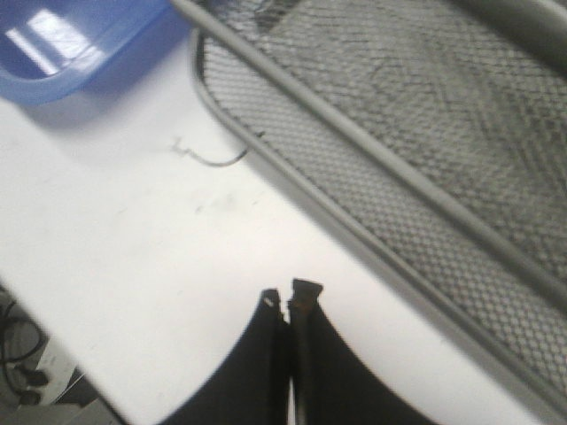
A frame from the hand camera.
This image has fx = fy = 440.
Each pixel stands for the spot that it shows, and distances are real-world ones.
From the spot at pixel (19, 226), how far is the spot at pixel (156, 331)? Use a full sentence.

The straight-line distance between the spot at pixel (19, 226) and the spot at pixel (156, 331) is 3.7 inches.

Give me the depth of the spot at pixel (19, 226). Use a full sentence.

Along the camera's viewing axis, the spot at pixel (19, 226) is 9.0 inches out.

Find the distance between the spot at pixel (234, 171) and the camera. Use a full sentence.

Looking through the camera, the spot at pixel (234, 171) is about 8.8 inches away.

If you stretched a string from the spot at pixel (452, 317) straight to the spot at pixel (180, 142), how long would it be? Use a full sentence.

The direct distance between the spot at pixel (452, 317) and the spot at pixel (180, 142) works out to 6.0 inches.

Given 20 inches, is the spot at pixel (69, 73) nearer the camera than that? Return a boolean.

true

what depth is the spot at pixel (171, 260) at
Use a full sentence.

From the lens, the spot at pixel (171, 260) is about 8.5 inches away.

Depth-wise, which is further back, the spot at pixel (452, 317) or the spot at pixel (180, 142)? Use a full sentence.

In terms of distance to the camera, between the spot at pixel (452, 317) and the spot at pixel (180, 142) the larger belongs to the spot at pixel (180, 142).

